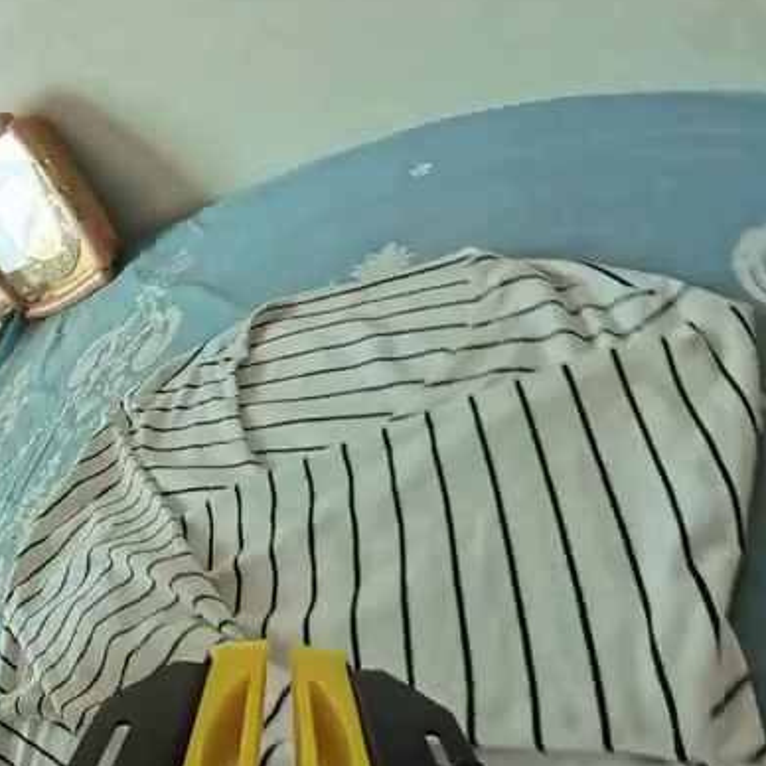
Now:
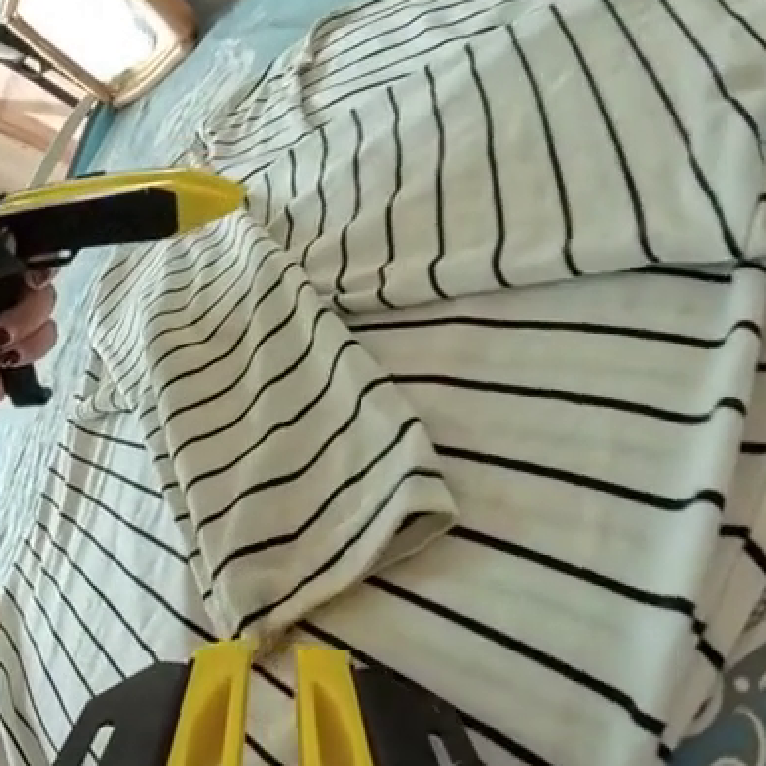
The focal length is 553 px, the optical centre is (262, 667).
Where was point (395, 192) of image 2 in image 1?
[357, 589]
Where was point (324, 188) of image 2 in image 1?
[276, 552]
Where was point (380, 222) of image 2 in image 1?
[343, 624]
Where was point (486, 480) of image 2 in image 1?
out of view
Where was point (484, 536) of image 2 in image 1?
out of view
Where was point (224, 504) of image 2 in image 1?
out of view
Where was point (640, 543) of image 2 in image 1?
out of view
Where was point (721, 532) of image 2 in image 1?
out of view
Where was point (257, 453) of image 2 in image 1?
out of view
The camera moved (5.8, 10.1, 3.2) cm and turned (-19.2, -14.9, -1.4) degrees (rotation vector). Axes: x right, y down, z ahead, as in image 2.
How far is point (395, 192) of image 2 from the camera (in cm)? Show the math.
Match in image 1: (357, 589)
Lens distortion: too large to triangulate
Depth by eye ≈ 20.7 cm
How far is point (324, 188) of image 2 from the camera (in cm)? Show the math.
Match in image 1: (276, 552)
Lens distortion: too large to triangulate
Depth by eye ≈ 25.3 cm
